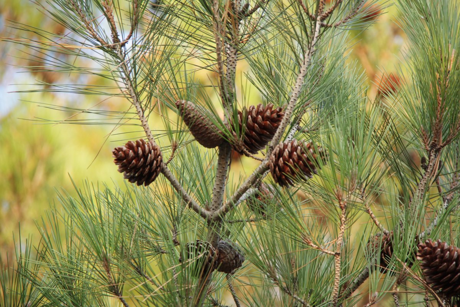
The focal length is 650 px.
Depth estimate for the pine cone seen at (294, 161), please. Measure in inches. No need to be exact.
about 31 inches

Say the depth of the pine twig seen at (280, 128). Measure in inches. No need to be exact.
about 33 inches

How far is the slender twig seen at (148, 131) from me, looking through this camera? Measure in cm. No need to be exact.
about 88 centimetres

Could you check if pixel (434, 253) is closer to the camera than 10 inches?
no

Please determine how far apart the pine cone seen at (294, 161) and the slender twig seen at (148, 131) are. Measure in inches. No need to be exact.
about 8 inches

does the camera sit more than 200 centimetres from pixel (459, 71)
no

